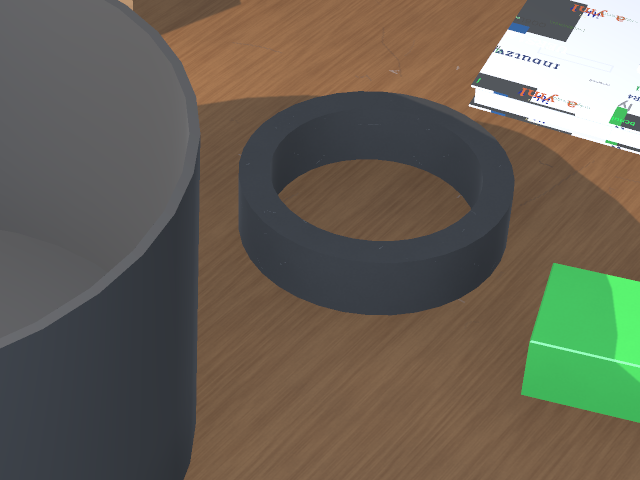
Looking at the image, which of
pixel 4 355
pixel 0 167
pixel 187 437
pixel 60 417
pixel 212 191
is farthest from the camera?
pixel 212 191

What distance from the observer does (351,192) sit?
0.613 meters

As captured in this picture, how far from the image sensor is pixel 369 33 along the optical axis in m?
0.695

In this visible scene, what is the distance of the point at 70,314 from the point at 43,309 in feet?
0.539

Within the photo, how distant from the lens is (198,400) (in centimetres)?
53.0

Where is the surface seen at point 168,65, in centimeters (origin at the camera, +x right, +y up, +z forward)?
(-4.4, 5.1, 47.5)

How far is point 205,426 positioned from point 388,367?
66 millimetres

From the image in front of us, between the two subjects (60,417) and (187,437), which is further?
(187,437)

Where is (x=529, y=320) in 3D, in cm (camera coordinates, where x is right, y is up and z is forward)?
(7.2, -2.8, 56.3)

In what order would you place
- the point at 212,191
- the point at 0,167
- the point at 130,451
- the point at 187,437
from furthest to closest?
the point at 212,191, the point at 0,167, the point at 187,437, the point at 130,451

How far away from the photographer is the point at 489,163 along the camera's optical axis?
590mm

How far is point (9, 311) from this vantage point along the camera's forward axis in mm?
552

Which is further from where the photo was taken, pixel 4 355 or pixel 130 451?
pixel 130 451

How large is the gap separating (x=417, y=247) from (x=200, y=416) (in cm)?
9.4

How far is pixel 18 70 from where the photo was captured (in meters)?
0.537

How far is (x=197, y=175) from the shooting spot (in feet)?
1.471

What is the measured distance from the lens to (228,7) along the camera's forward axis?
0.706 m

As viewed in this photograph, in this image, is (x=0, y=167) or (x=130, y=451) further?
(x=0, y=167)

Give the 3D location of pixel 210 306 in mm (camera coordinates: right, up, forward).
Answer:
(-38, -23, 563)

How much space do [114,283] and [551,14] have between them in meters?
0.342

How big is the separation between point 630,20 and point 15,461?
0.379m

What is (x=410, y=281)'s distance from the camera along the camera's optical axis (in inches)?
21.82

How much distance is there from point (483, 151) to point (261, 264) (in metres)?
0.092
